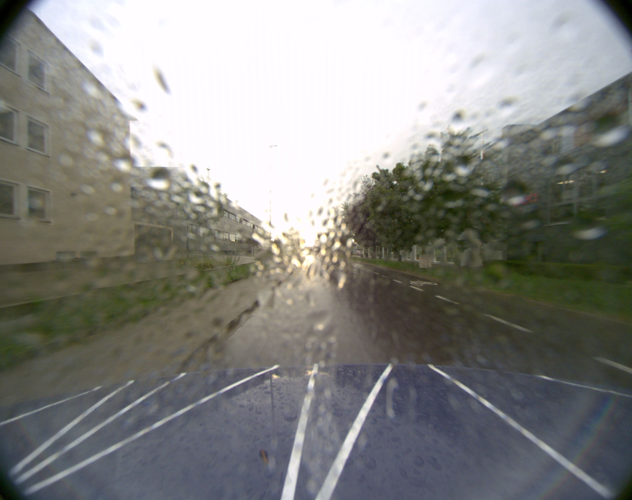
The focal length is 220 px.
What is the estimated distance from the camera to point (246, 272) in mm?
11975

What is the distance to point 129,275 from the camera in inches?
340

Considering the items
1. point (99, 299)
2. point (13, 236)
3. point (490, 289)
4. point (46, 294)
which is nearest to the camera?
point (99, 299)

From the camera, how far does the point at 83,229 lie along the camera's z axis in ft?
43.5

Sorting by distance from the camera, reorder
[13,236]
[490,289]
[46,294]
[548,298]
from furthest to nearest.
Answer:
[13,236], [490,289], [548,298], [46,294]

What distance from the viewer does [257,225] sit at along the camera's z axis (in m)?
65.1

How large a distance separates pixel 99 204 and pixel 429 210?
64.9 ft

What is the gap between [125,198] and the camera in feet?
53.7

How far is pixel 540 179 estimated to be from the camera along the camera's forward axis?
498 inches

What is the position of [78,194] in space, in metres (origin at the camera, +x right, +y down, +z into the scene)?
(-14.01, -3.37, 13.04)

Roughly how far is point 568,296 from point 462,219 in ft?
21.4

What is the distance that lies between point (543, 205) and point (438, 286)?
9.02m

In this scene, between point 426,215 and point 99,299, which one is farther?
point 426,215

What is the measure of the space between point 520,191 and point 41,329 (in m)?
20.5

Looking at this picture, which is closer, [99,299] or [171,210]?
[99,299]

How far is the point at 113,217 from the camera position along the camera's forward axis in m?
15.3

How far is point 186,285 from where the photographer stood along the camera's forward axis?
7453 millimetres

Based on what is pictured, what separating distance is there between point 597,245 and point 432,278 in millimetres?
7323

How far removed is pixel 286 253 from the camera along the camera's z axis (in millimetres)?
27294

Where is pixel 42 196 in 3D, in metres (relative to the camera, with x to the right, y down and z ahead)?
(-13.98, -2.85, 11.31)

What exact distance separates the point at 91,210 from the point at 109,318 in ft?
47.3

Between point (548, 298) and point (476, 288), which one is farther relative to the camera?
point (476, 288)

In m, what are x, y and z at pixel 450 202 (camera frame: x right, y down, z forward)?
(6.24, -2.33, 10.41)
